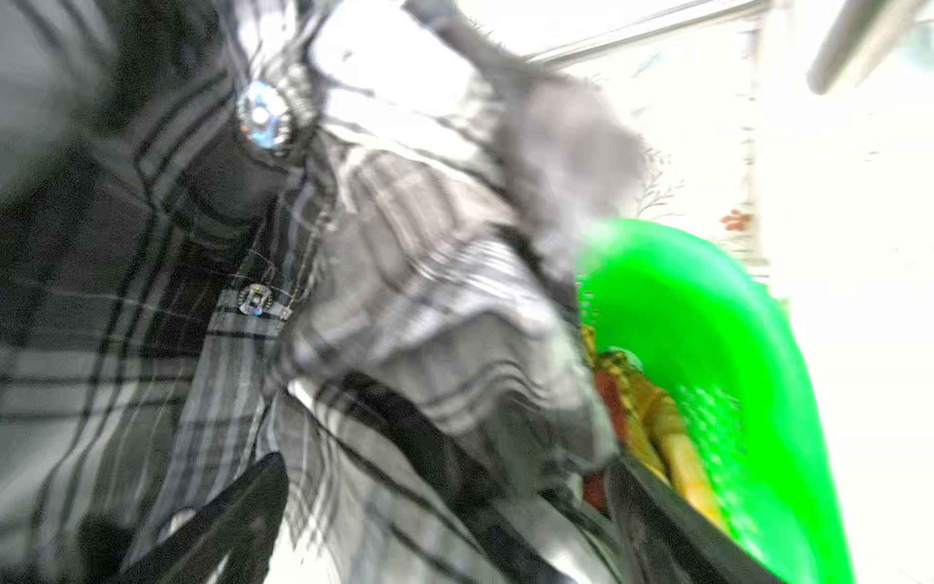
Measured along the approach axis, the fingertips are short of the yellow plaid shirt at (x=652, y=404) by 0.075 m.
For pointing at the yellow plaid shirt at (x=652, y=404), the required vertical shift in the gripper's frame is down.
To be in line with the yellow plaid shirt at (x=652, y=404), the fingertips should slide 0.111 m right.
